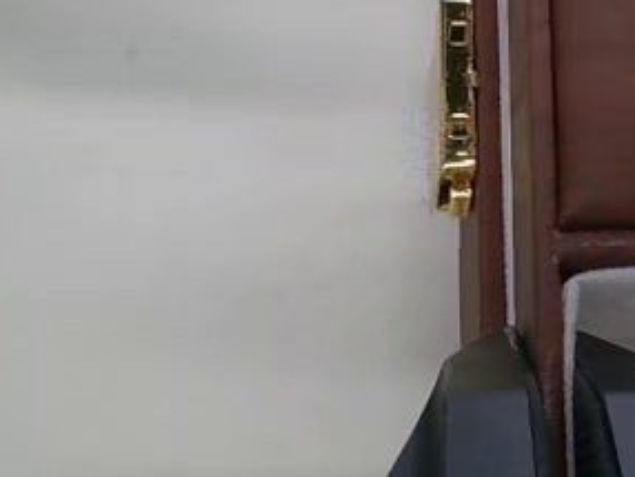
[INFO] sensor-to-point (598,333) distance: 93 millimeters
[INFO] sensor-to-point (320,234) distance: 182 millimeters
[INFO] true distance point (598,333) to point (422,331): 80 millimeters
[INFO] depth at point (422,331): 172 millimeters
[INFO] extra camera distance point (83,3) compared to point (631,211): 129 millimeters
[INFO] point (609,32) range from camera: 90 millimeters
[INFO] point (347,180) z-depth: 187 millimeters
